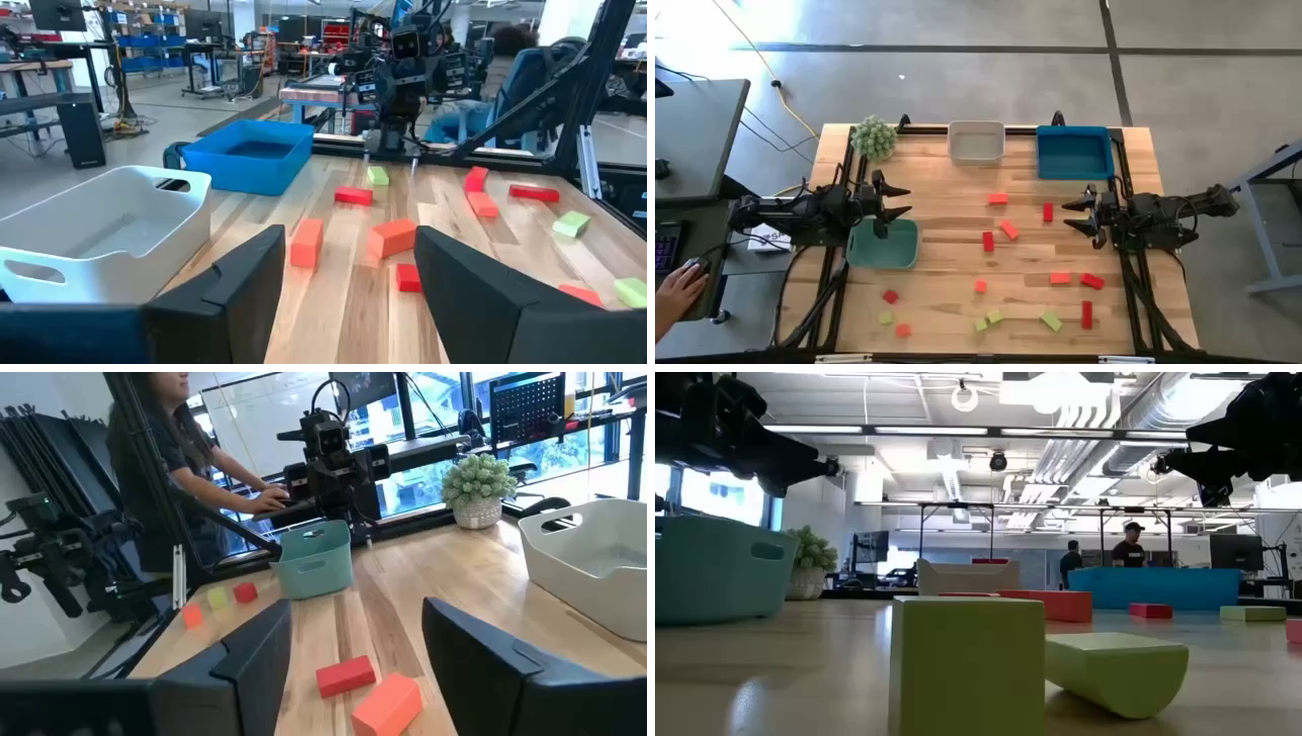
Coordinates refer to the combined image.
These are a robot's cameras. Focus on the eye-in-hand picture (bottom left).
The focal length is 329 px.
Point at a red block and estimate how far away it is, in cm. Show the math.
Location: (345, 673)
Opposite edges: (317, 686), (373, 667)
Size in pixels = sqrt((373 - 317)^2 + (686 - 667)^2) = 59 px
Real size: about 6.1 cm
Distance = focal length * real size / size in pixels = 329 * 6.1 / 59 = 34.0 cm
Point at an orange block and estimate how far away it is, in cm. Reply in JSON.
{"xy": [385, 702], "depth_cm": 27.8}
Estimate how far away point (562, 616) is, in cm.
36.9
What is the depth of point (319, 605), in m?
0.536
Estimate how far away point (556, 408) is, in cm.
214.9
